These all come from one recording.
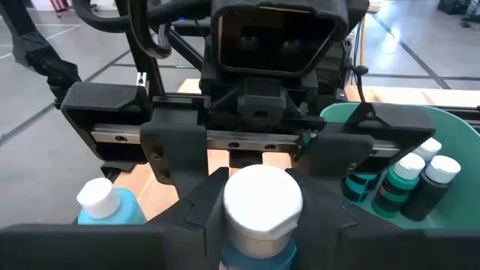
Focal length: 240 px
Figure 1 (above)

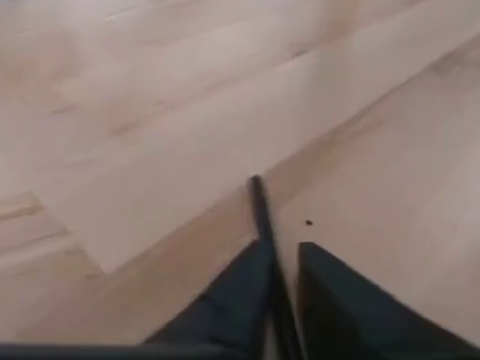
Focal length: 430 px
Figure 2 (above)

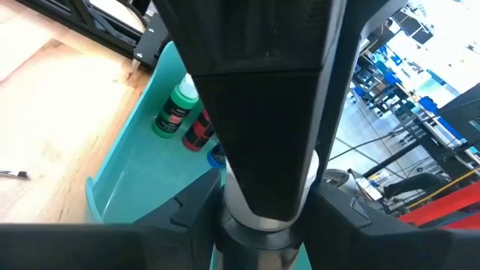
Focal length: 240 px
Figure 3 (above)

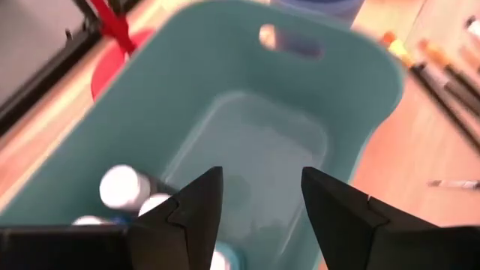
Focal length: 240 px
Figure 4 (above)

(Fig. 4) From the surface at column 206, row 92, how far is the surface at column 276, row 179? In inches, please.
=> 4.8
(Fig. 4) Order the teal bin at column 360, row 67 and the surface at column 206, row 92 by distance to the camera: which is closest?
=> teal bin at column 360, row 67
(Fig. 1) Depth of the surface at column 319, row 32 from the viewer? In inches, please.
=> 3.8
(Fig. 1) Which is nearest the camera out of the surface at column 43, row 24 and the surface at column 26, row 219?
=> surface at column 26, row 219
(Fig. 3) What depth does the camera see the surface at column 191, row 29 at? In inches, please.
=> 1.8
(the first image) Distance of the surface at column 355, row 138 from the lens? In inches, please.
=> 4.4
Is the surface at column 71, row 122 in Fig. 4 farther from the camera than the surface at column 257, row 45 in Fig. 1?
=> Yes
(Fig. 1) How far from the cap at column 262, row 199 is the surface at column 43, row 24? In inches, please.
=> 228.0
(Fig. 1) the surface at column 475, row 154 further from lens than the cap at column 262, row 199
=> Yes
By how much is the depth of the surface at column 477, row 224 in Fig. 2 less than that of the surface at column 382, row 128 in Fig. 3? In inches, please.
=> 159.4
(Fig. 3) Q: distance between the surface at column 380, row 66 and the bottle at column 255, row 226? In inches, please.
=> 192.3
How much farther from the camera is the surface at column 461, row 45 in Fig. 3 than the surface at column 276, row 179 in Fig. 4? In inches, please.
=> 123.2
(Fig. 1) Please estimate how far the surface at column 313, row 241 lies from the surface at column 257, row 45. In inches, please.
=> 3.1
